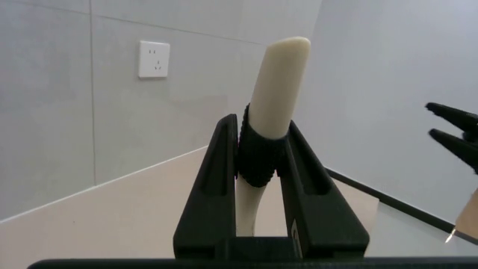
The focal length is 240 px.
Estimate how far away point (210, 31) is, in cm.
74.5
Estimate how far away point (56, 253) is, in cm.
43.8
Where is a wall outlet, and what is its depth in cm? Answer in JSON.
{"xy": [153, 51], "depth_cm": 60.7}
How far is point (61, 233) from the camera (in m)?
0.476
